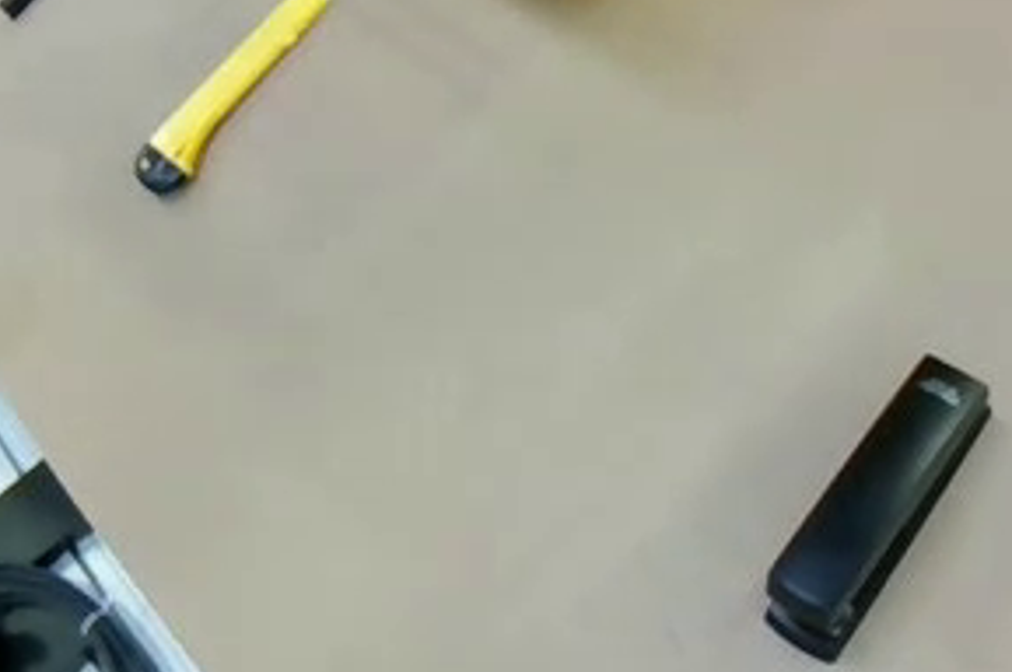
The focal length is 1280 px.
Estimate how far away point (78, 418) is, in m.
0.688
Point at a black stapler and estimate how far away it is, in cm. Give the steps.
Location: (873, 505)
Opposite edges: (834, 478), (915, 532)
Size in pixels = sqrt((915 - 834)^2 + (532 - 478)^2) = 97 px
True size ≈ 3.5 cm
Depth = focal length * true size / size in pixels = 1280 * 3.5 / 97 = 46.2 cm
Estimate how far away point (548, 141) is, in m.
0.619
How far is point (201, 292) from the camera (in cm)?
68.5
